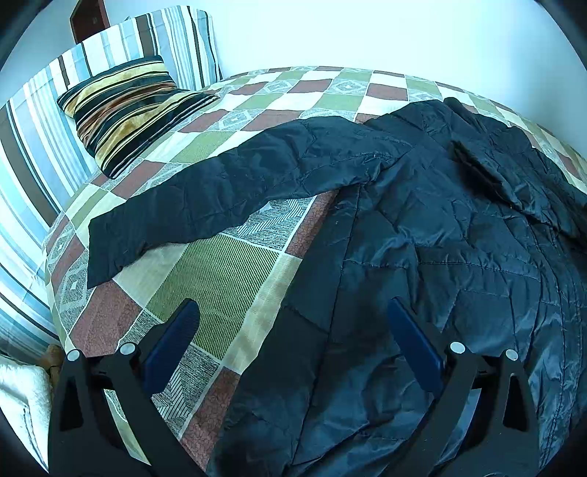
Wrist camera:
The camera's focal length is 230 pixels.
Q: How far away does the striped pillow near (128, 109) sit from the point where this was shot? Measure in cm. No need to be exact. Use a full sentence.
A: In camera coordinates, the striped pillow near (128, 109) has a depth of 40 centimeters.
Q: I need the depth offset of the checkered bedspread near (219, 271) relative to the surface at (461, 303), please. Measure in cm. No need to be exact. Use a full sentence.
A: How much farther the checkered bedspread near (219, 271) is than the surface at (461, 303) from the camera: 8 centimeters.
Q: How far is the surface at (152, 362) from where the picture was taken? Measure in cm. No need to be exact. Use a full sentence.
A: By my estimate, the surface at (152, 362) is 6 centimeters from the camera.
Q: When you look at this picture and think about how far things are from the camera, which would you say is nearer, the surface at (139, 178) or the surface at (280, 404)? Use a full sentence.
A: The nearer to the camera, of the surface at (139, 178) and the surface at (280, 404), is the surface at (280, 404).
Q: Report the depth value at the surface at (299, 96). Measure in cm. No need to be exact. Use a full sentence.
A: The surface at (299, 96) has a depth from the camera of 45 centimeters.
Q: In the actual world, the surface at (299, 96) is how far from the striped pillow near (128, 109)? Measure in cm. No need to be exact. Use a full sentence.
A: Going straight from the surface at (299, 96) to the striped pillow near (128, 109) covers 45 centimeters.
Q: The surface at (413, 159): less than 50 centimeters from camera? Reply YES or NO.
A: YES
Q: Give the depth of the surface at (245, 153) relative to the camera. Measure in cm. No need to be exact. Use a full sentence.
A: The camera sees the surface at (245, 153) at a depth of 28 centimeters.
